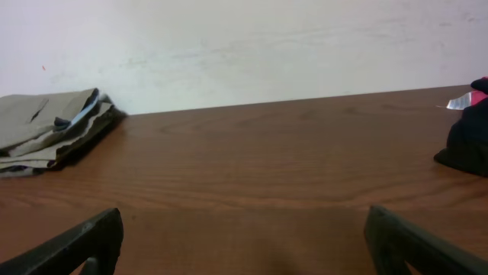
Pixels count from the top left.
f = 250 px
[request] Would a 10 cm advance of the TCP along its approach vector fall short of the dark fabric seen at (463, 156)?
(A) No (B) Yes
[reply] (B) Yes
[request] Is the dark fabric seen at (463, 156) to your left, gripper-wise?
(A) No (B) Yes
[reply] (A) No
